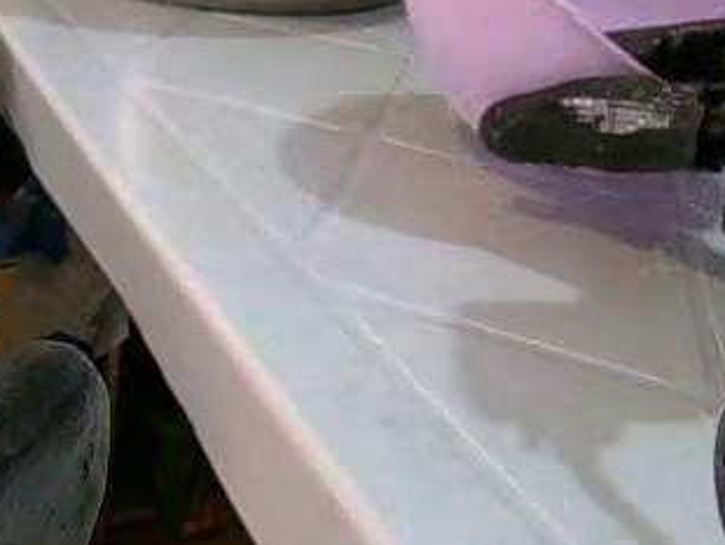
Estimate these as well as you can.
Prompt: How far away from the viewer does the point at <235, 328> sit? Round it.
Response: 23 cm

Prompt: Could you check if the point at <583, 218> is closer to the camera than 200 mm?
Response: no

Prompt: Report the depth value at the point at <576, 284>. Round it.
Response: 26 cm

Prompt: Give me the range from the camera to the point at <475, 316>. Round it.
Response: 24 cm

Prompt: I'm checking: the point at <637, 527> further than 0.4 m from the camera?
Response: no

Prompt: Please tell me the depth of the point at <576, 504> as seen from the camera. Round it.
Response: 18 cm

